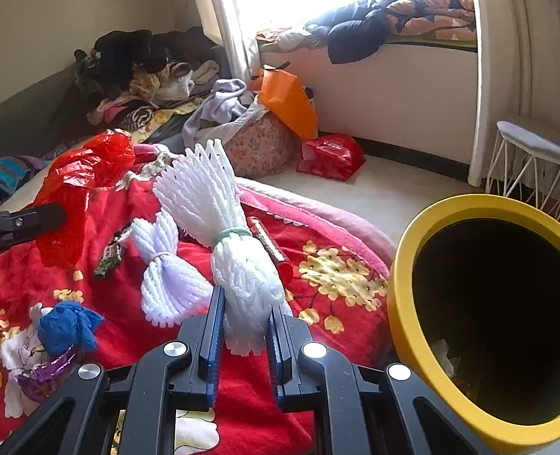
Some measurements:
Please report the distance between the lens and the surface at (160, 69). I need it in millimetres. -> It's 1390 millimetres away.
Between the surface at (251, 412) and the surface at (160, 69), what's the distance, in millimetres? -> 1779 millimetres
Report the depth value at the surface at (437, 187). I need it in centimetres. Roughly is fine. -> 120 centimetres, roughly.
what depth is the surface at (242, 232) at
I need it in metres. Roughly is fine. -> Roughly 0.16 metres.
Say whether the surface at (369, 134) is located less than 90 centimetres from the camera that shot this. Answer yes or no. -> No.
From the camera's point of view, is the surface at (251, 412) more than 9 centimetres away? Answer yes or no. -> Yes.
